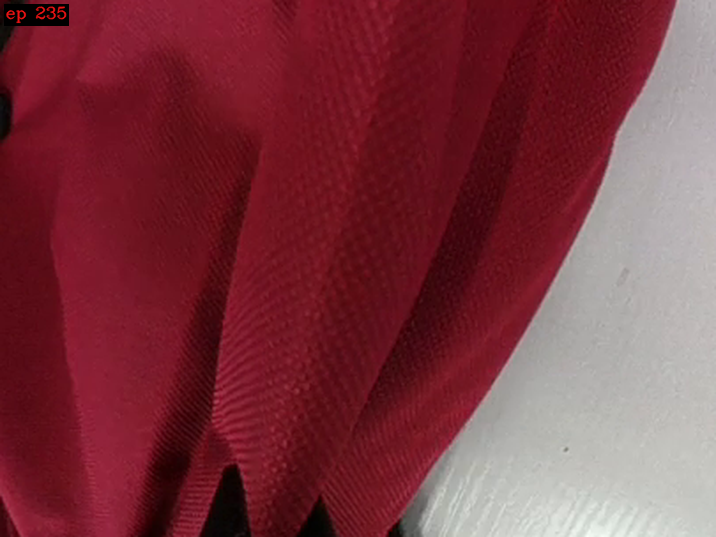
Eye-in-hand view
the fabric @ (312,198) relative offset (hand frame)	right by 0.2 cm, up by 5.1 cm, forward by 0.8 cm
